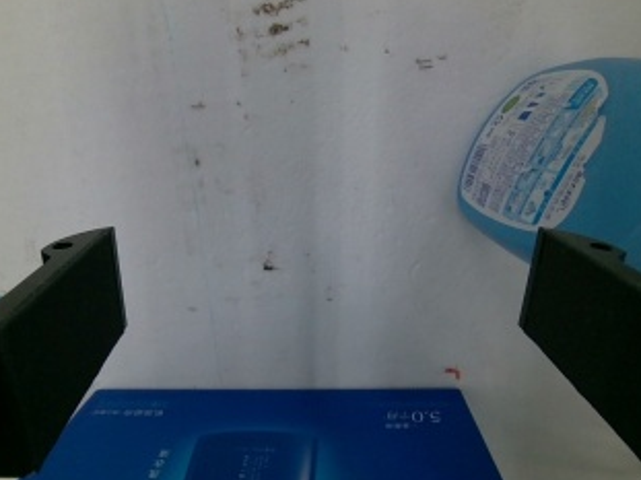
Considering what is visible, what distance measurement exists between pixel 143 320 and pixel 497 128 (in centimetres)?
24.0

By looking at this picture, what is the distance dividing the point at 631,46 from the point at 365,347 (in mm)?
221

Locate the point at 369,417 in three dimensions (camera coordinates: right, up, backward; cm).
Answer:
(2.9, -10.6, -27.0)

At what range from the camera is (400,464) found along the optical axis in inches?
9.24

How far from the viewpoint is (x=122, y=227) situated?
0.890 feet

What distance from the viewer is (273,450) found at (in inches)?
9.60

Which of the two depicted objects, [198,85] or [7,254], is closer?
[198,85]

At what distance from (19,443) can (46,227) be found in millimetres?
247

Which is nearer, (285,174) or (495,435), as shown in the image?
(285,174)

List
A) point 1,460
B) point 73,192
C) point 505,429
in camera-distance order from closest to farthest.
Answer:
point 1,460 → point 73,192 → point 505,429

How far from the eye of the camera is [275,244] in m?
0.274

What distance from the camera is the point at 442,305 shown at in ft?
0.932

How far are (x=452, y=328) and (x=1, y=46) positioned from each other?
1.043ft

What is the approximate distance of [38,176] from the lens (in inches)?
10.32

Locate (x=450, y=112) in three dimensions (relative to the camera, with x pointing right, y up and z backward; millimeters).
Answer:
(71, 71, -254)

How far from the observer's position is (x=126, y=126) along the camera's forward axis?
25.4 cm

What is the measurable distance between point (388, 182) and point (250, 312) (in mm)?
118

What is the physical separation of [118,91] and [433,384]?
0.875ft

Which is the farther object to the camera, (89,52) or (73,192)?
(73,192)

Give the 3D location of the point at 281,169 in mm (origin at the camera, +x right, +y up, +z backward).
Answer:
(-23, 41, -262)

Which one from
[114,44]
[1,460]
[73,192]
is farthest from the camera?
[73,192]

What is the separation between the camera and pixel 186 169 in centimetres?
26.2

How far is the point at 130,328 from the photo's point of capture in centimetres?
29.0
